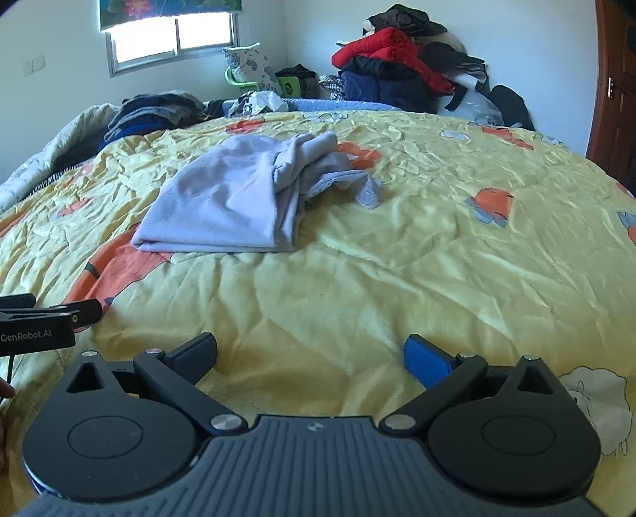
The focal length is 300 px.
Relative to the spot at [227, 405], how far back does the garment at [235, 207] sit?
11.6cm
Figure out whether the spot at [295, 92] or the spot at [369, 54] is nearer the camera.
The spot at [369, 54]
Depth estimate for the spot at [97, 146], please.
70.8cm
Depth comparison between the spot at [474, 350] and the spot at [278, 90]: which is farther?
The spot at [278, 90]
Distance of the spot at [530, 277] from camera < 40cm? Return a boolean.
True
